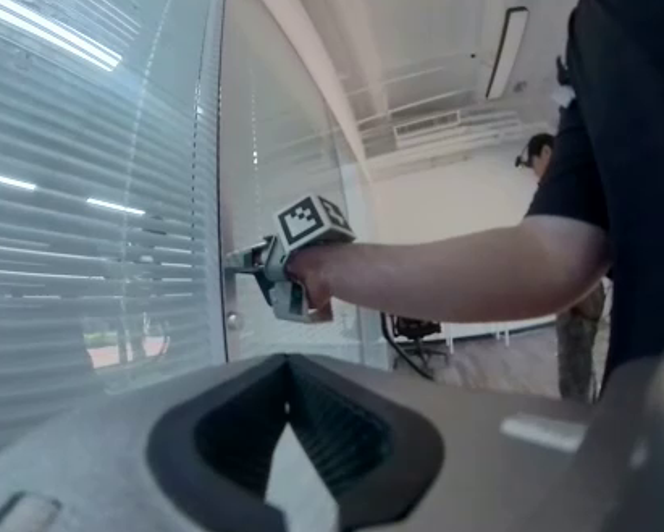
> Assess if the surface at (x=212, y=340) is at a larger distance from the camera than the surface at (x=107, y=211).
Yes
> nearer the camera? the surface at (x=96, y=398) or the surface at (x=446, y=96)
surface at (x=96, y=398)
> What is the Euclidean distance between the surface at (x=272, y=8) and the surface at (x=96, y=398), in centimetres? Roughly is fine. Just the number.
140
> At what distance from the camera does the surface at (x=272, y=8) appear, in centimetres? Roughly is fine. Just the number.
72
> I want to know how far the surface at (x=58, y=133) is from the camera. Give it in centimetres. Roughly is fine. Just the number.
14
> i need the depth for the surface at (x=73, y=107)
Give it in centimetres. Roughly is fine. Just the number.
15
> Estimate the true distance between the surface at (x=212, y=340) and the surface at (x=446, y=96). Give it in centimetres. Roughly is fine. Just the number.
345
